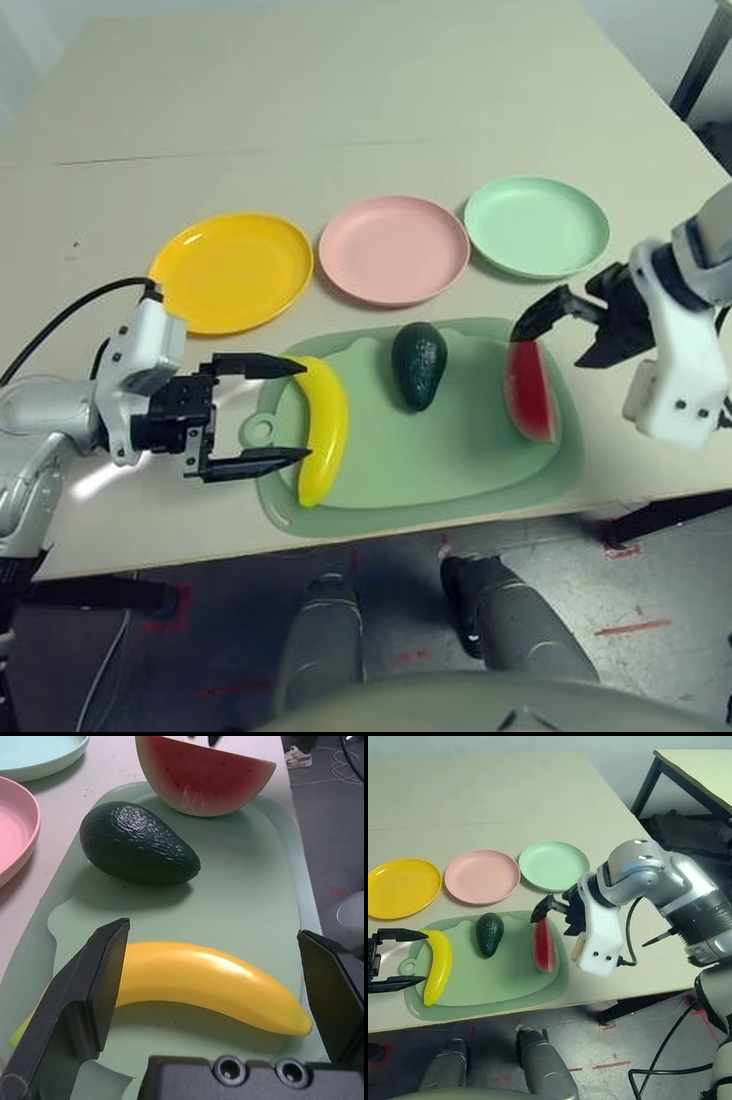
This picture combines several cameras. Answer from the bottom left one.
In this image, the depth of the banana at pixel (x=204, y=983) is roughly 16.5cm.
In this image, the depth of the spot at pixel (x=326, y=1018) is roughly 9.7cm.
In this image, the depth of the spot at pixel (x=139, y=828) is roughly 22.1cm.
